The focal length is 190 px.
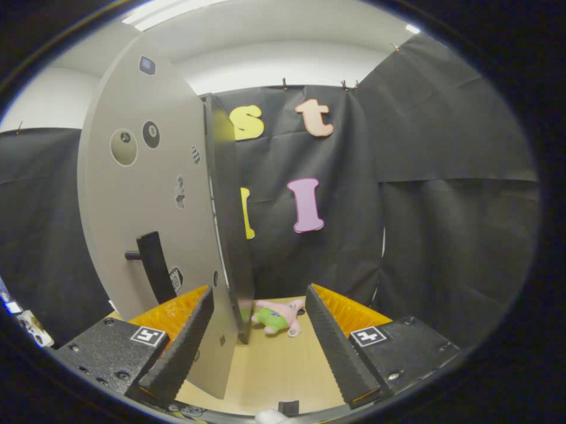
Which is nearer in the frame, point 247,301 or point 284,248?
point 247,301

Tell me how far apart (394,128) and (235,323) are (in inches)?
42.28

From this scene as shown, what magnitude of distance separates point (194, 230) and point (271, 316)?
1.665 feet

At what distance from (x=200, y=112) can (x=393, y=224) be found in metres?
0.96

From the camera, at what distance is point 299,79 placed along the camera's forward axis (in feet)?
2.86

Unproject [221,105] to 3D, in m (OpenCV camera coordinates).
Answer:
(-0.310, -0.678, 0.872)

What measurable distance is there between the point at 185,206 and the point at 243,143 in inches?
28.70

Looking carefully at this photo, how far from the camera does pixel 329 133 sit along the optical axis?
900 mm

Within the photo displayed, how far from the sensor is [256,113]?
34.66 inches

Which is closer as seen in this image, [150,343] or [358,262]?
[150,343]

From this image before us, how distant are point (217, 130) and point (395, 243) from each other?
947 mm

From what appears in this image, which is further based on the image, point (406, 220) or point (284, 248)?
point (284, 248)

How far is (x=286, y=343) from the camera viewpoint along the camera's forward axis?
0.55m

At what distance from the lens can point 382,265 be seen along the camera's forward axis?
3.136 feet

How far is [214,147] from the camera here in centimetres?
42.0

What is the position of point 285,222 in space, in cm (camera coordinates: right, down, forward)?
(1.4, 5.7, 94.2)

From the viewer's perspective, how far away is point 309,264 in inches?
38.30

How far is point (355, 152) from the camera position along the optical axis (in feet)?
2.99

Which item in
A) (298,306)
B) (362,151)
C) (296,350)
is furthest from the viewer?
(362,151)

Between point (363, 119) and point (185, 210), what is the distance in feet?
3.43

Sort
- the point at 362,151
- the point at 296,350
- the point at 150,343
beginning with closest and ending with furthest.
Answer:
the point at 150,343 → the point at 296,350 → the point at 362,151

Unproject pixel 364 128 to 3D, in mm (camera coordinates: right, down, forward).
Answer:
(458, -517, 896)

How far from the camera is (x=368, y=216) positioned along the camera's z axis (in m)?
0.94
